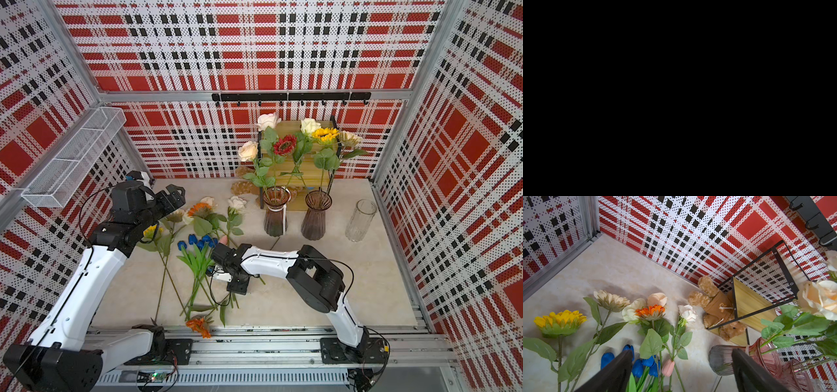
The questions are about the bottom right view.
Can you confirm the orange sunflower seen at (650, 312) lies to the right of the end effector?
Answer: no
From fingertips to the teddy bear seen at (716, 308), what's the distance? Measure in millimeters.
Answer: 423 millimeters
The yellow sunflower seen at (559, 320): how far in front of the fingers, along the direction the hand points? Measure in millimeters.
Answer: 132 millimeters
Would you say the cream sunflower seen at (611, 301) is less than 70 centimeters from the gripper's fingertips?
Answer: yes
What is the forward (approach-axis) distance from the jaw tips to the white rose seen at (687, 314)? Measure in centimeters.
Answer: 29.0 centimeters
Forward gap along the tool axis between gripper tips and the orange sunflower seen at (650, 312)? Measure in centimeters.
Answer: 20.4 centimeters
